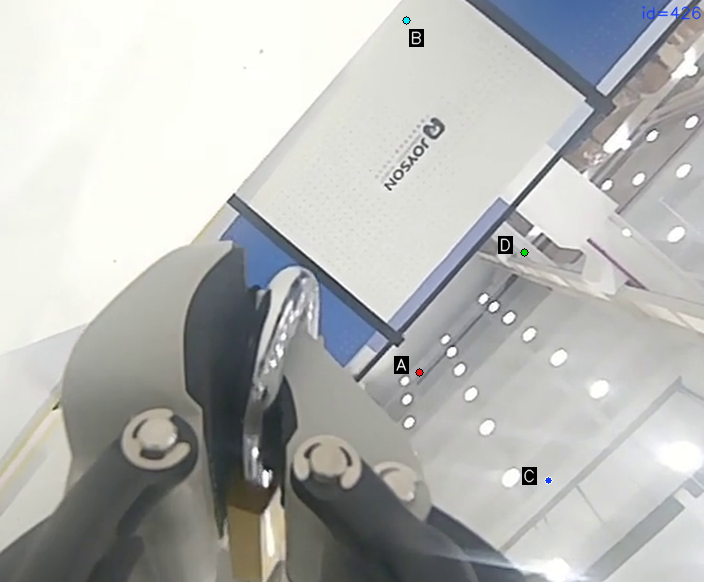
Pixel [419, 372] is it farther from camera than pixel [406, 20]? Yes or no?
Yes.
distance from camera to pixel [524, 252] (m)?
8.41
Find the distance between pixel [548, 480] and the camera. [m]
7.40
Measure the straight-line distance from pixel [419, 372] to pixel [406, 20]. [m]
6.04
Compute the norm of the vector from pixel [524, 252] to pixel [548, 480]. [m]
2.85
